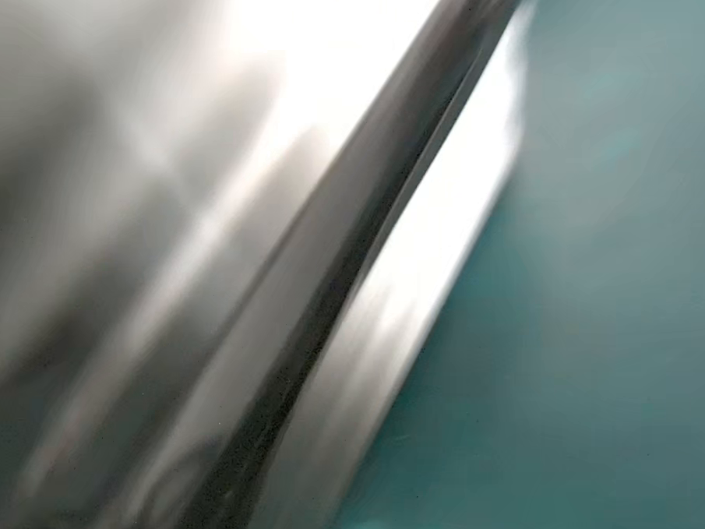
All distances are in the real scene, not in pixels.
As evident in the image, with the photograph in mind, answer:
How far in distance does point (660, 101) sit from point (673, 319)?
124mm

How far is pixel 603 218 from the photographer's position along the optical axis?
27.6 cm

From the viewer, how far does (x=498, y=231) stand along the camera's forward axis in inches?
11.33

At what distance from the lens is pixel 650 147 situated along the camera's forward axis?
29.2 centimetres

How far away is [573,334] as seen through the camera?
248 mm

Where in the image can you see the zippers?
[322,296]

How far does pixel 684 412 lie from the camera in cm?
21.8

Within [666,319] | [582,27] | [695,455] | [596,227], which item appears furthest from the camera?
[582,27]

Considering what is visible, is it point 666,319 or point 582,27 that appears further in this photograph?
point 582,27

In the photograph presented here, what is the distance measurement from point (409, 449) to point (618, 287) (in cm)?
12.0

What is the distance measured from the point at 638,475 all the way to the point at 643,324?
6.4 cm

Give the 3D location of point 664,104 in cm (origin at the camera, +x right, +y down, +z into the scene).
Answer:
(16.5, -7.6, 30.4)

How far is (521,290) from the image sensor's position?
26.6 cm

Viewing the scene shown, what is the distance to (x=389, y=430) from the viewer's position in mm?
243

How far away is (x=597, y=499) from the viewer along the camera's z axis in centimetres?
20.8

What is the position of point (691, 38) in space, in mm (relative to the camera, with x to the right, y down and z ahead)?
(187, -114, 324)

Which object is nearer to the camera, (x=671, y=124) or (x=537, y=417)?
(x=537, y=417)

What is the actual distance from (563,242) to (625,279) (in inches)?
1.30
